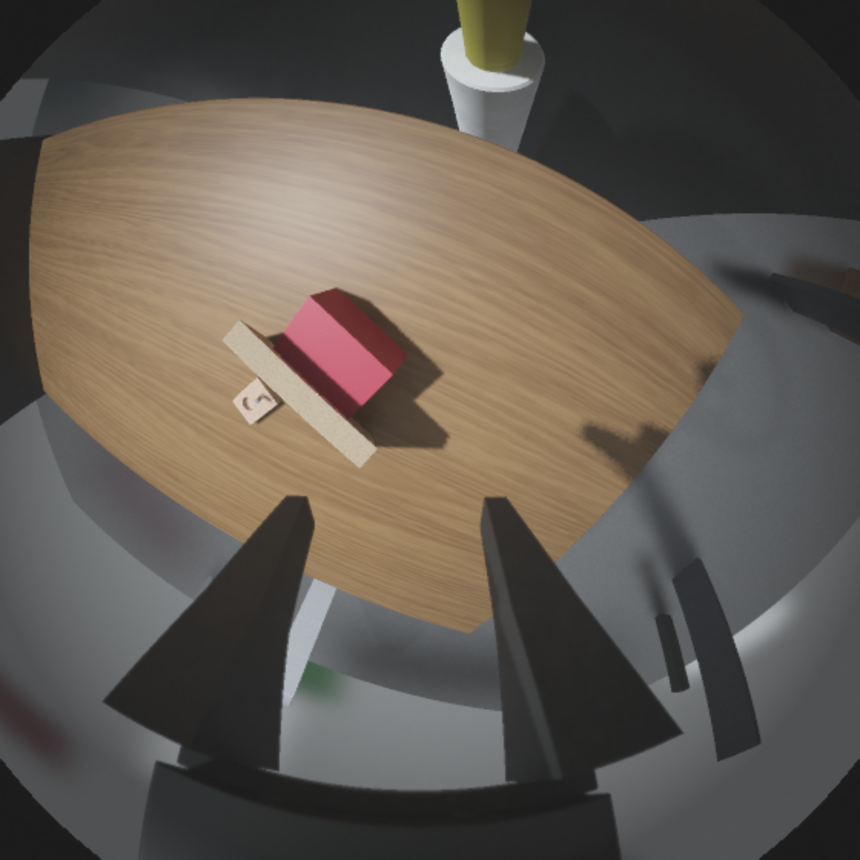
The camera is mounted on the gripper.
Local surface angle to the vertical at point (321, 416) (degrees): 57°
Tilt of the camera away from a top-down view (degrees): 31°
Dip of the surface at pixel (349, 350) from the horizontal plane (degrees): 0°
